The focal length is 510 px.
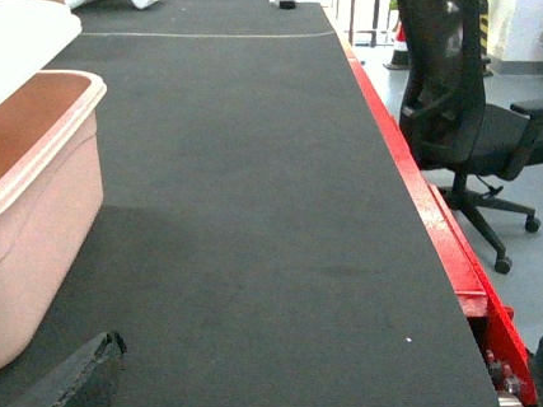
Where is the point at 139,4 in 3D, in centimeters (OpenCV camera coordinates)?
(-49.8, -74.8, 196.4)

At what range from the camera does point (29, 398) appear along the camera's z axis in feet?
0.263

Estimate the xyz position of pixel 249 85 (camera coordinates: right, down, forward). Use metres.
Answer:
(-0.045, -0.240, 1.062)

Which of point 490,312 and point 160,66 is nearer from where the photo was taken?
point 490,312

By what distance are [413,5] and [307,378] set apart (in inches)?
64.04

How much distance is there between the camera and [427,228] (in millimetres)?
570

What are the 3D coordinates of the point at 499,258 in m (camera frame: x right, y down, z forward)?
(0.829, 0.203, 1.839)

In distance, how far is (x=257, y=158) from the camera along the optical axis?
73.7 centimetres

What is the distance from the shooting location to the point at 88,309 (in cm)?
43.8

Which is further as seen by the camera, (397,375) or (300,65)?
(300,65)

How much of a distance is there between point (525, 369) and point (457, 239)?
189 millimetres

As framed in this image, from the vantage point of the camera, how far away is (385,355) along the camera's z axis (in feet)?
1.288

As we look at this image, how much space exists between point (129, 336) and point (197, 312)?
6.0 centimetres

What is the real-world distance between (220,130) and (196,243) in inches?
13.54

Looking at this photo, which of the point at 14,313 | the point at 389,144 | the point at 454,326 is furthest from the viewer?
the point at 389,144

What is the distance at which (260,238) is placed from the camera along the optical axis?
0.545m

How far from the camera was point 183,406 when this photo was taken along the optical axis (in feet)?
1.164

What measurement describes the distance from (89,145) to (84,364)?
462 millimetres

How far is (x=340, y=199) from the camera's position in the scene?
62.7cm

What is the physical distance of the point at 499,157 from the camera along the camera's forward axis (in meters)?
1.746

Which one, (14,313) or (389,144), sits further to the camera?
(389,144)

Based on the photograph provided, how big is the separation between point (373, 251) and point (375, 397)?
188 millimetres

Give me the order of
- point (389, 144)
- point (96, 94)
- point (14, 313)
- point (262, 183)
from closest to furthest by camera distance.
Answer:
1. point (14, 313)
2. point (96, 94)
3. point (262, 183)
4. point (389, 144)
